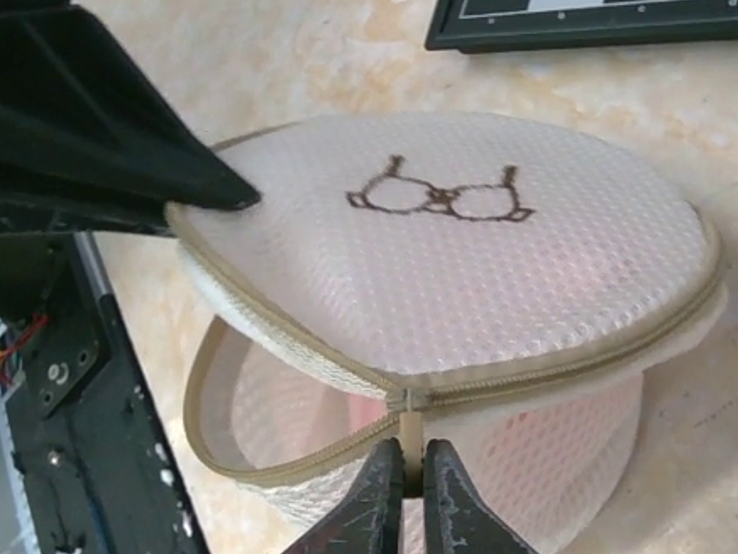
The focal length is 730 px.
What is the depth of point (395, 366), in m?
0.157
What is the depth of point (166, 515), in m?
0.400
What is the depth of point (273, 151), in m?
0.232
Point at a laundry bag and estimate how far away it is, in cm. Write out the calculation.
Pixel: (456, 282)
Endpoints: (203, 295), (674, 354)
Span in the image = sqrt((674 - 203)^2 + (354 - 295)^2) = 475 px
Physical span ≈ 11.9 cm
Distance = focal length * physical span / span in the image = 730 * 11.9 / 475 = 18.3 cm
